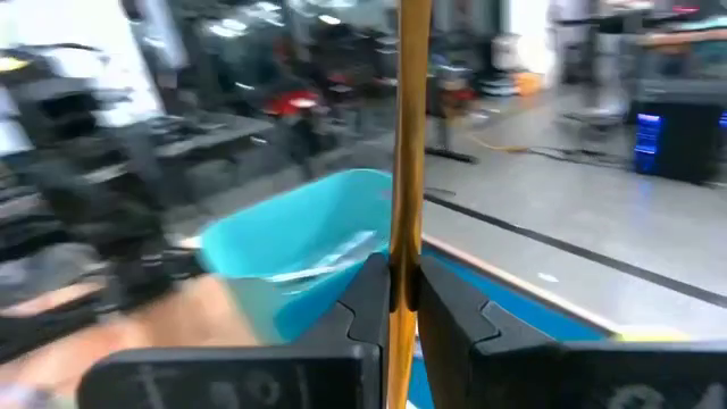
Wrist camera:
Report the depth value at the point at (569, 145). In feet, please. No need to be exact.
10 feet

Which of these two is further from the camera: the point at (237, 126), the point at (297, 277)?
The point at (237, 126)

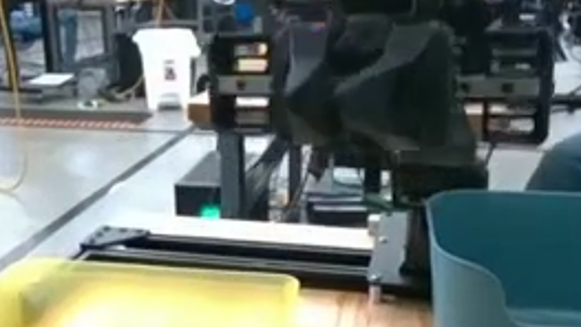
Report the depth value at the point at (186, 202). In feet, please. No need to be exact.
7 feet

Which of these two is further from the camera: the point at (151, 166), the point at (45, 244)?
The point at (151, 166)

